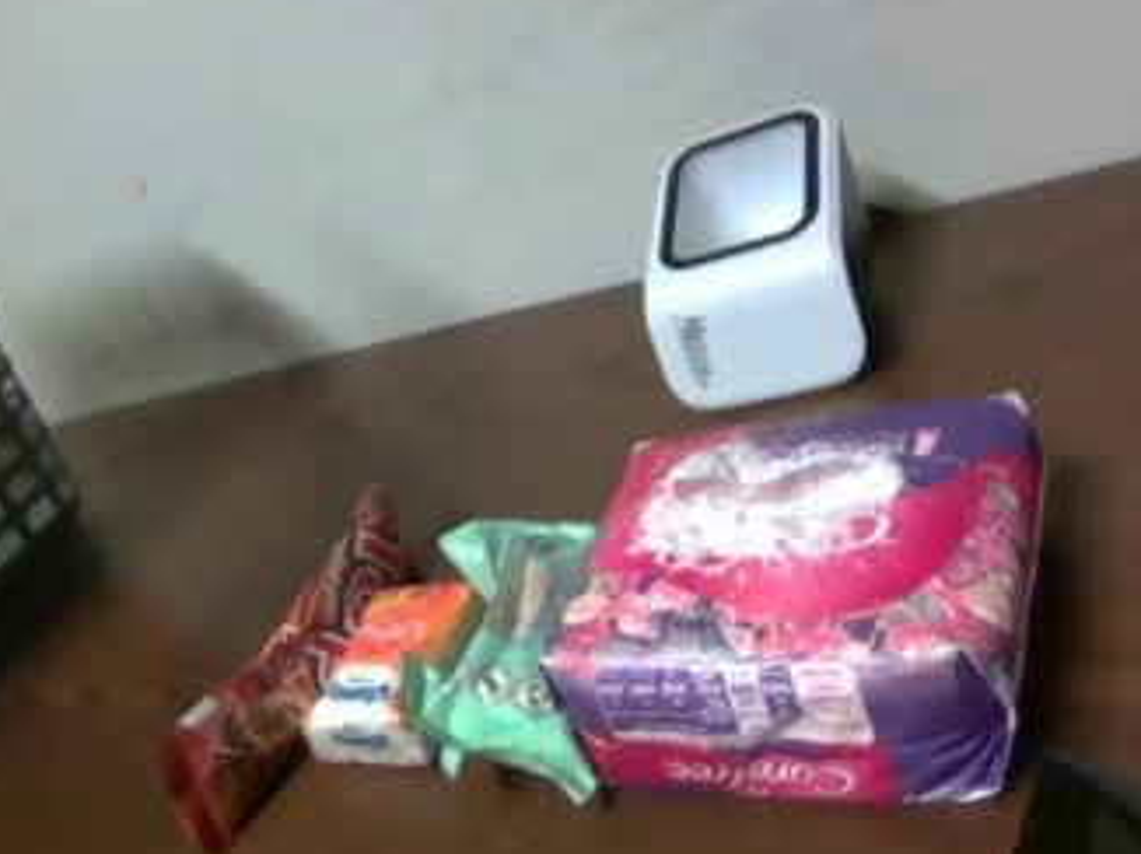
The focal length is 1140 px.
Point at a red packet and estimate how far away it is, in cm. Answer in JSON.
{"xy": [229, 750], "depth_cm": 42.3}
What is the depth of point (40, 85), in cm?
82.9
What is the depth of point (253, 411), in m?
0.829
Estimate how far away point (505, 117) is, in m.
0.661
